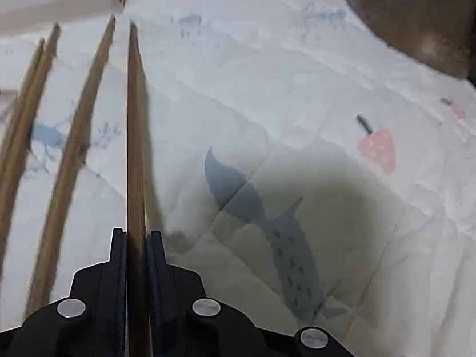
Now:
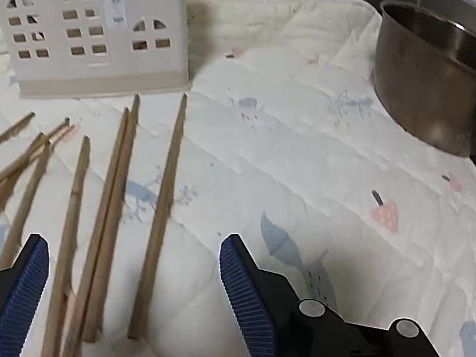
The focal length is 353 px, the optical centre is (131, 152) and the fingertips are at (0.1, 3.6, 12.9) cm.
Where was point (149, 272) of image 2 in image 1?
[49, 243]
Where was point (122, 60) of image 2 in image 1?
out of view
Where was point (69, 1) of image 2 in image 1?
out of view
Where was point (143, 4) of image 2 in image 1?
out of view
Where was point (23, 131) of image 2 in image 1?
out of view
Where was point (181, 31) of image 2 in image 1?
out of view
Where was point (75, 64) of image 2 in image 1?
out of view
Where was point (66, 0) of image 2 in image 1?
out of view
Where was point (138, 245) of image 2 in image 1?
[41, 206]
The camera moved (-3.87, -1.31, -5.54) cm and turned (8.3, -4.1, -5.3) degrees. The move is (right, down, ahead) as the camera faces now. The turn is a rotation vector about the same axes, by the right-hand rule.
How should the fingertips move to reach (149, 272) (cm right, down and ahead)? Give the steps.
Match in image 1: (49, 243)
Lens distortion: small
Without the rotation = (49, 243) rotated by (-8.3, 4.1, 5.3) degrees = (61, 291)
Parallax in x = 61 - 149 = -88 px
Pixels from centre = 61 - 131 = -70 px
Depth = (focal length * move right - pixels from centre * move ahead) / parallax = (353 * (-3.87) - (-70) * (-5.54)) / (-88) = (-1366.11 - 387.8) / (-88) = -1753.91 / (-88) = 19.9 cm
Right of the camera ~ 1.0 cm
Down from the camera ~ 7.1 cm
Offset = (right, down, depth) - fingertips = (1.0, 7.1, 19.9) - (0.1, 3.6, 12.9) = (0.9, 3.5, 7.0) cm
Between the fingers? no
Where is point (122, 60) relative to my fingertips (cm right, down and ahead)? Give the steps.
Match in image 1: out of view, so can't triangulate
Estimated depth ~ 33.9 cm
Right of the camera ~ -0.9 cm
Down from the camera ~ -9.0 cm
Offset = (right, down, depth) - fingertips = (-0.9, -9.0, 33.9) - (0.1, 3.6, 12.9) = (-1.0, -12.6, 21.0) cm
Between the fingers? no
